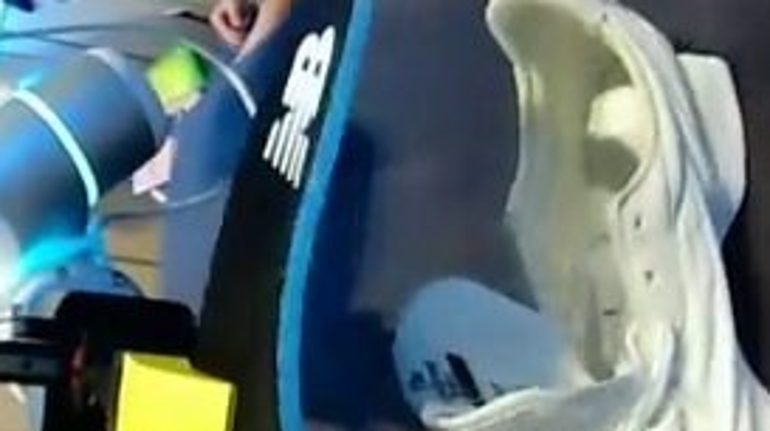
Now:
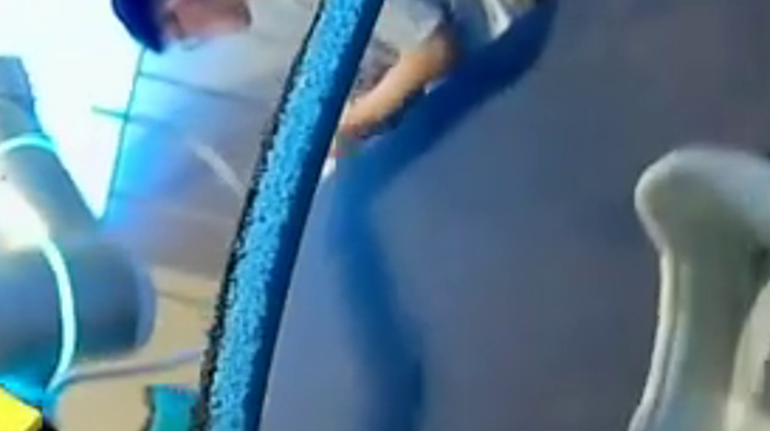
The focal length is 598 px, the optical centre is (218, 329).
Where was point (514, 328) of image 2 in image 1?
[394, 192]
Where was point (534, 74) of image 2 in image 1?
out of view
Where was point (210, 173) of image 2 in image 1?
hidden
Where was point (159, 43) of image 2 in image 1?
out of view
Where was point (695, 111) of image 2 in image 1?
out of view
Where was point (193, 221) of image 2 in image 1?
hidden
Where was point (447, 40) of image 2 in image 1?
out of view
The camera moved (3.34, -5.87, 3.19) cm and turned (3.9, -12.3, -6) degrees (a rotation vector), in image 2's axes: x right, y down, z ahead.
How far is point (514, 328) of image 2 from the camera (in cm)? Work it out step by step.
In image 1: (394, 192)
Lens distortion: too large to triangulate
Estimated depth ≈ 38.5 cm
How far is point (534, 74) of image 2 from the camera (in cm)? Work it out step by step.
In image 1: out of view, so can't triangulate
Estimated depth ≈ 40.1 cm
